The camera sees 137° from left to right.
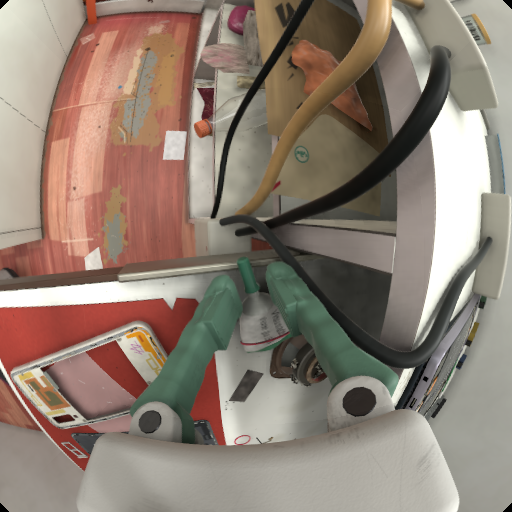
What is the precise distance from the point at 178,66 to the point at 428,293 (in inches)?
40.53

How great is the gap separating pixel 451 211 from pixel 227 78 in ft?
1.40

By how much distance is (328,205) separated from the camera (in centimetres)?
9.2

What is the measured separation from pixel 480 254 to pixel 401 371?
12.0 centimetres

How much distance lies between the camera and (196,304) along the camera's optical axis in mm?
140

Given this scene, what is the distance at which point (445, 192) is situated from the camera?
0.202 ft

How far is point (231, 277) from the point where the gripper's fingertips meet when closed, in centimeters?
2.2

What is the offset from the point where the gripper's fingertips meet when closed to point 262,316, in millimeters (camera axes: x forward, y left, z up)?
(9, -6, -21)

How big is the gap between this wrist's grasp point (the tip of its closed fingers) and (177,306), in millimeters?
53

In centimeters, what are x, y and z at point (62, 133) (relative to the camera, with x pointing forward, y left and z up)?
(47.2, 72.5, 45.9)

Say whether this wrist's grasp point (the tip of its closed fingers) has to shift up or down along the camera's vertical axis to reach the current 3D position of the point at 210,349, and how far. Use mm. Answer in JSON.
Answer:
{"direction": "down", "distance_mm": 25}

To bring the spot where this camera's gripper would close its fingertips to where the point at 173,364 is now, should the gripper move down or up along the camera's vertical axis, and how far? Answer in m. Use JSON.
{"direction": "down", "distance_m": 0.024}

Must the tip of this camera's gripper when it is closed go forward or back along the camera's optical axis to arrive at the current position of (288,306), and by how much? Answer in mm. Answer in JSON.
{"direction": "back", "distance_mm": 41}

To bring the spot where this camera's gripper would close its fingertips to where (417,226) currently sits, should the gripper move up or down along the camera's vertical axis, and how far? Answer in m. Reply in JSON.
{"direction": "up", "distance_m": 0.032}

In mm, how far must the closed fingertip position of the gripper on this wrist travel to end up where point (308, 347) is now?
75

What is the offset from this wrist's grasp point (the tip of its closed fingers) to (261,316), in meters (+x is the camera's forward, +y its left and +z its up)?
(0.008, -0.005, -0.020)

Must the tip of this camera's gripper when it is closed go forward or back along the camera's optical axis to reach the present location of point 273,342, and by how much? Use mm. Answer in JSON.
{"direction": "forward", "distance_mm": 28}

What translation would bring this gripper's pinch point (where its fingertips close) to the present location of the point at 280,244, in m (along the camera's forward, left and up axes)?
(0.003, -0.017, 0.028)

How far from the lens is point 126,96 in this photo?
1.802 feet

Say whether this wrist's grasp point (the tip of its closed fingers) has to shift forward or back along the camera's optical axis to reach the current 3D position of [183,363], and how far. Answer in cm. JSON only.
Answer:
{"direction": "back", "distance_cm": 5.7}
